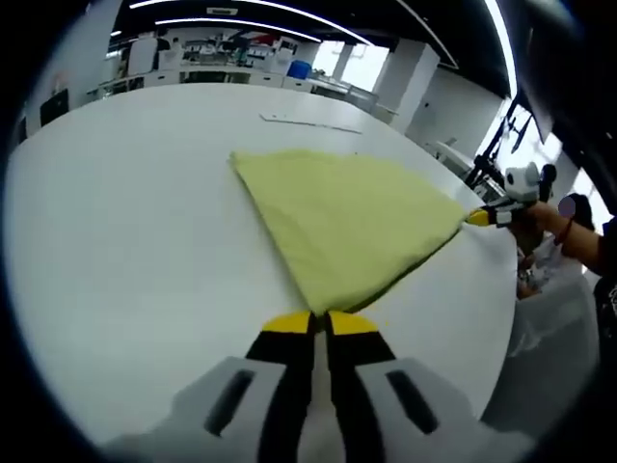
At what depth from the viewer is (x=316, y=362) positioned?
0.345ft

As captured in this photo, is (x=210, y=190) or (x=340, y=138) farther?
(x=340, y=138)

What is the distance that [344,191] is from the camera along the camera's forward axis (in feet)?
0.82

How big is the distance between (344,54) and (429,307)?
7033 mm

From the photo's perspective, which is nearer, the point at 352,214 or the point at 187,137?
the point at 352,214

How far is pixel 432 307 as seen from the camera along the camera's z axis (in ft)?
0.53

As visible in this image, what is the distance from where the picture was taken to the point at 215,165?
21.4 centimetres

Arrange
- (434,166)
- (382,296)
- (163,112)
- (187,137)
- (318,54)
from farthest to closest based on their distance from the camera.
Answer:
(318,54), (434,166), (163,112), (187,137), (382,296)

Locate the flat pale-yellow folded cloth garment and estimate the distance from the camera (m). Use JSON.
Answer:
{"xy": [347, 227], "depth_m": 0.197}

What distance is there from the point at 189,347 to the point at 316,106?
0.78m

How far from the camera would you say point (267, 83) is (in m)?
1.84

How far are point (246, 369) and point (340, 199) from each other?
204 mm

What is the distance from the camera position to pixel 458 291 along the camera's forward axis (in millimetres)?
189

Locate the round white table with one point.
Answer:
(116, 241)

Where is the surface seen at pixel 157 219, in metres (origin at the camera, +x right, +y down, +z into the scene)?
(-0.137, -0.007, 0.135)

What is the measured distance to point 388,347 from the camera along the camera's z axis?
0.07 m

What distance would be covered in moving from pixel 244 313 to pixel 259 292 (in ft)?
0.06

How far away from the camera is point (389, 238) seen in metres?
0.20

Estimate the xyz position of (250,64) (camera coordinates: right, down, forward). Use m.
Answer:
(-1.862, -4.537, 4.058)
